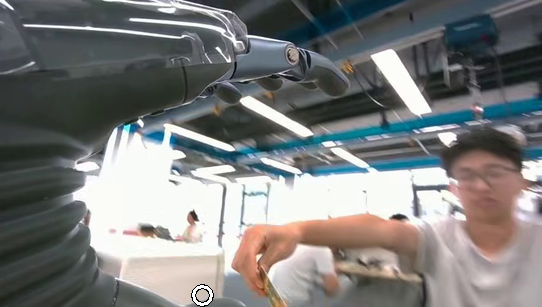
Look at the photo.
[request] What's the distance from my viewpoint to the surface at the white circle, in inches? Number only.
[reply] 19.9
